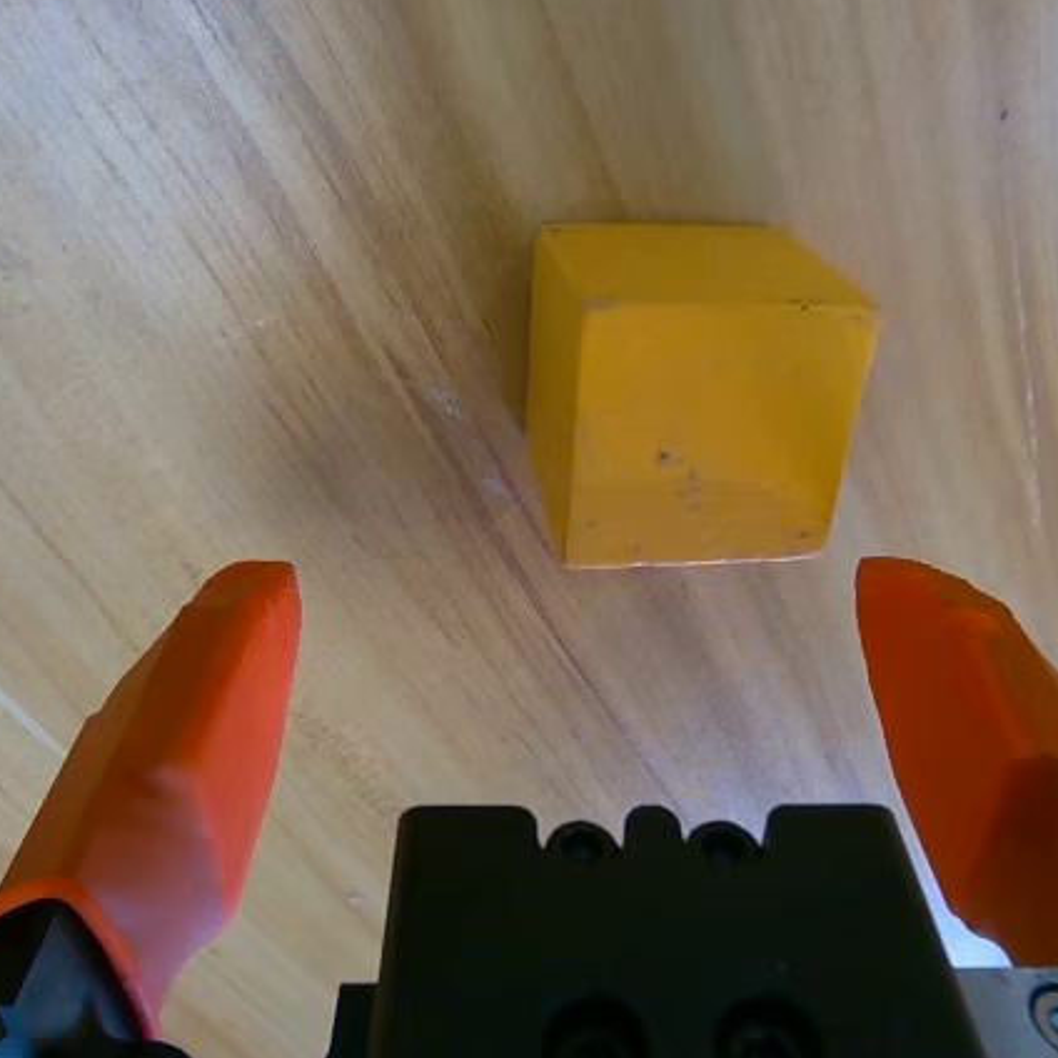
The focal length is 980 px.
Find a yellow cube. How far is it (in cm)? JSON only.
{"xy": [699, 355], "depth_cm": 12.6}
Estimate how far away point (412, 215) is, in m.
0.149
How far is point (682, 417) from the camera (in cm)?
13.0
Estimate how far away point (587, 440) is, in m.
0.130
